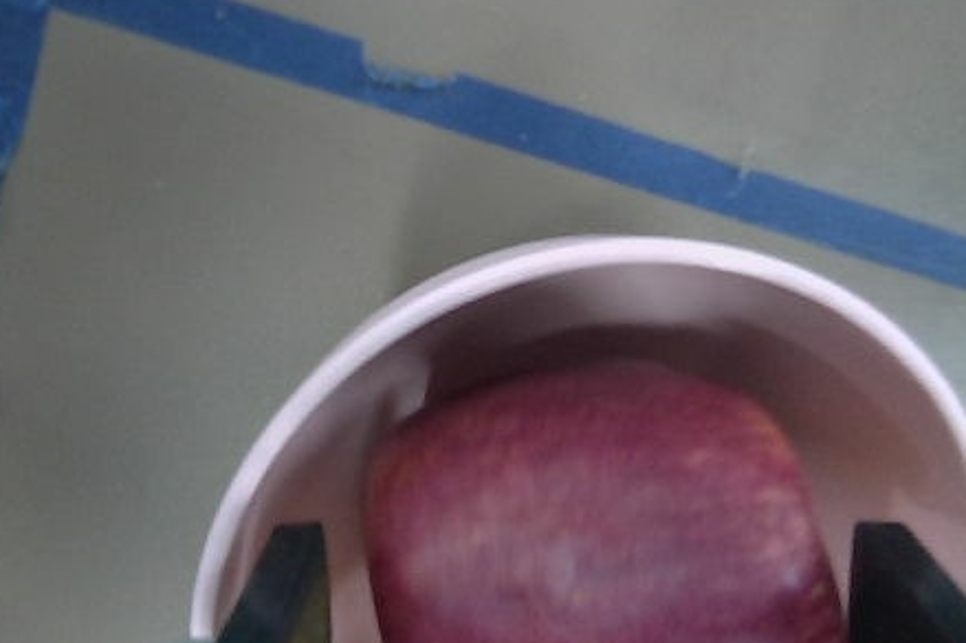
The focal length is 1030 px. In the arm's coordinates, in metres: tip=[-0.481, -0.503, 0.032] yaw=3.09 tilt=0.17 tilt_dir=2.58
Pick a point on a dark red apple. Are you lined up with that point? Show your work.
Dark red apple: pixel (606, 593)
Spot straight below the gripper: (587, 570)
Offset right in the image ≈ 0.000 m
Offset up in the image ≈ 0.004 m
Image right, in the arm's axes = (cos(yaw), sin(yaw)) = (cos(3.09), sin(3.09)) = (-0.999, 0.052)
Image up, in the arm's axes = (-sin(yaw), cos(yaw)) = (-0.052, -0.999)
Move = offset right × image right + offset up × image up = 0.000 × (-0.999, 0.052) + 0.004 × (-0.052, -0.999) = (0.000, -0.004) m
Goal = tip + move = (-0.481, -0.503) + (0.000, -0.004) = (-0.481, -0.507) m
Distance to move = √(0.000² + (-0.004)²) = 0.004 m
Lined up (within 0.02 m)? 0.004 < 0.02, so yes
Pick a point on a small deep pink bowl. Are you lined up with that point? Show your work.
Small deep pink bowl: pixel (879, 428)
Spot straight below the gripper: (587, 570)
Offset right in the image ≈ 0.062 m
Offset up in the image ≈ 0.007 m
Image right, in the arm's axes = (cos(yaw), sin(yaw)) = (cos(3.09), sin(3.09)) = (-0.999, 0.052)
Image up, in the arm's axes = (-sin(yaw), cos(yaw)) = (-0.052, -0.999)
Move = offset right × image right + offset up × image up = 0.062 × (-0.999, 0.052) + 0.007 × (-0.052, -0.999) = (-0.062, -0.004) m
Goal = tip + move = (-0.481, -0.503) + (-0.062, -0.004) = (-0.543, -0.507) m
Distance to move = √((-0.062)² + (-0.004)²) = 0.062 m
Lined up (within 0.02 m)? 0.062 ≥ 0.02, so no
